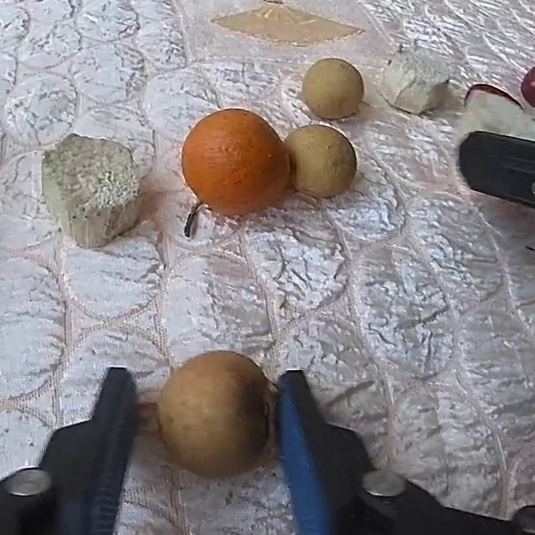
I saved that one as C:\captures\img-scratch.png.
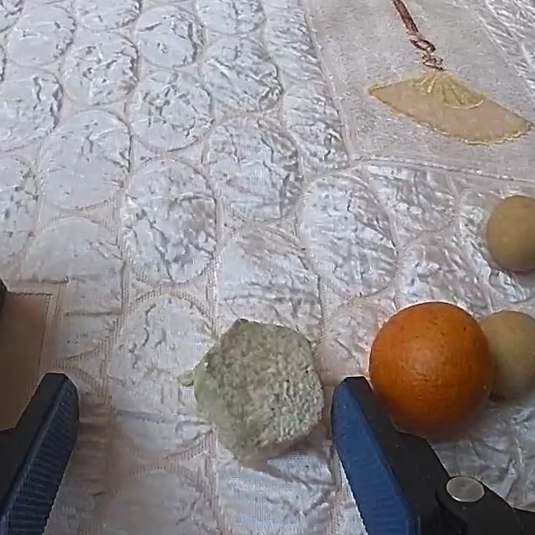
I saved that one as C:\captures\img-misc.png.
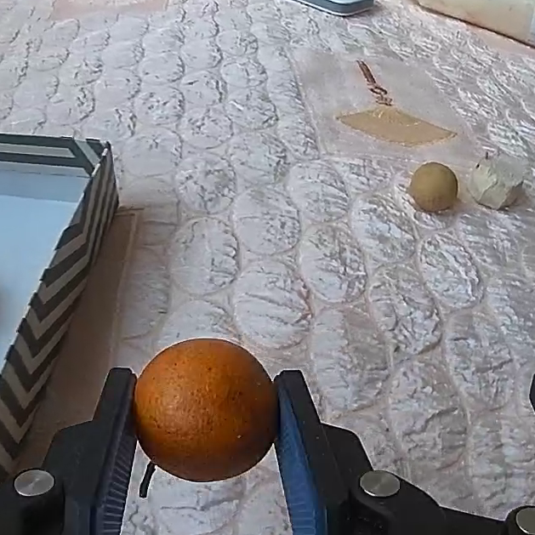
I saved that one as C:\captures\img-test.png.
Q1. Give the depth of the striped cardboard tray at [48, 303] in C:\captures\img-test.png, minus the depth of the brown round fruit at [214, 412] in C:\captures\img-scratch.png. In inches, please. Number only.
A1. 2.5

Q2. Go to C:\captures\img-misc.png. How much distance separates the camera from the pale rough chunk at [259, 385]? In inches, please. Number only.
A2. 4.5

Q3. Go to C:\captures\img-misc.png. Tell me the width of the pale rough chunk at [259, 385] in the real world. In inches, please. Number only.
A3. 1.2

